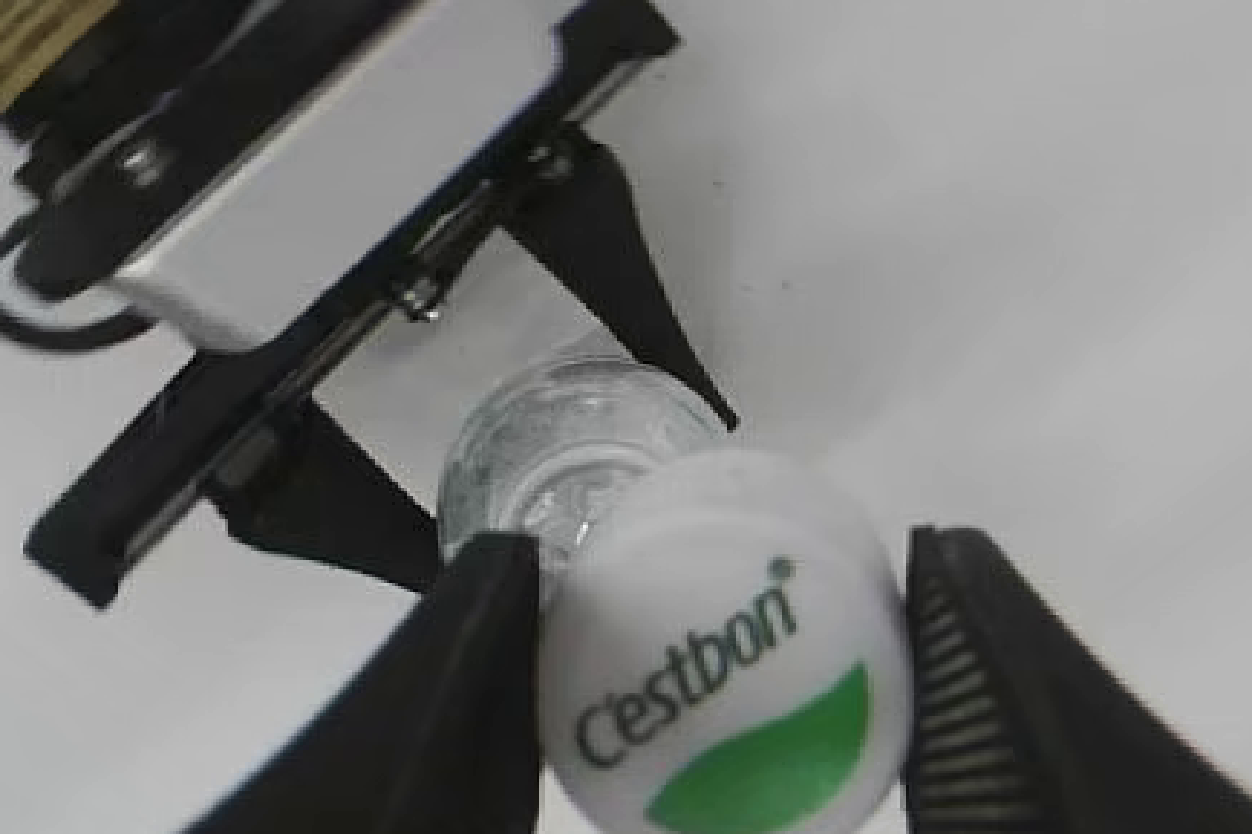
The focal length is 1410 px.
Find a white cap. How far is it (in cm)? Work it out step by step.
Position in the image: (725, 679)
Edges: (540, 663), (910, 663)
Apparent span = 910 - 540 = 370 px
Physical span ≈ 2.8 cm
Depth = focal length · physical span / apparent span = 1410 · 2.8 / 370 = 10.7 cm
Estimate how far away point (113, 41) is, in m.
0.241
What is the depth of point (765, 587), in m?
0.104
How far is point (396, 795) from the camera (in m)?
0.080
